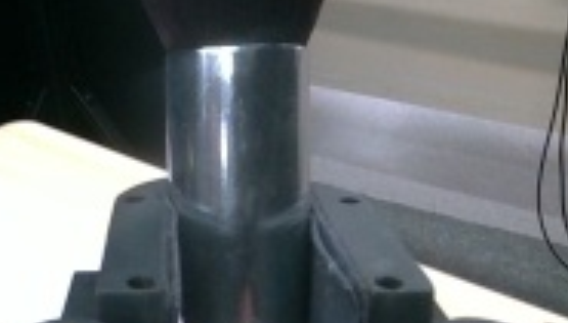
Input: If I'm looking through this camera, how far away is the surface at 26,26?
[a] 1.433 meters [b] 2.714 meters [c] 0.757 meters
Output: a
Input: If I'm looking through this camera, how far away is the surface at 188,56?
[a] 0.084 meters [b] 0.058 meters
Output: a
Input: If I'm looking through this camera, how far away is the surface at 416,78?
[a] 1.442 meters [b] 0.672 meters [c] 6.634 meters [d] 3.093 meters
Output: a
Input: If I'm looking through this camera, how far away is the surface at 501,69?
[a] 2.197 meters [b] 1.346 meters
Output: b
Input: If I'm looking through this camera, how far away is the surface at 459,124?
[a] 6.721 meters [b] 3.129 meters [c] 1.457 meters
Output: c
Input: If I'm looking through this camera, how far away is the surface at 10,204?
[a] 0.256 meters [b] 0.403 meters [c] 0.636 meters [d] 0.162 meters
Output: b
